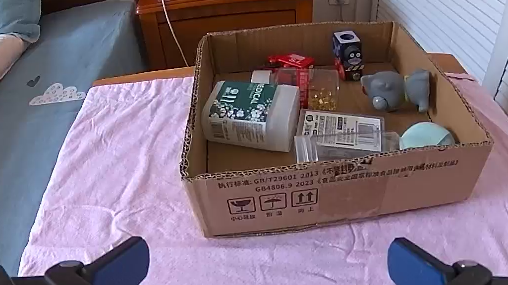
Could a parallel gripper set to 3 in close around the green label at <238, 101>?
yes
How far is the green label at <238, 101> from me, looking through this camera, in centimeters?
I'd estimate 33.8 cm.
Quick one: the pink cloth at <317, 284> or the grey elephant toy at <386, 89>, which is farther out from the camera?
Looks like the grey elephant toy.
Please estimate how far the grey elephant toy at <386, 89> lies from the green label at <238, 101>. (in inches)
Around 5.8 in.
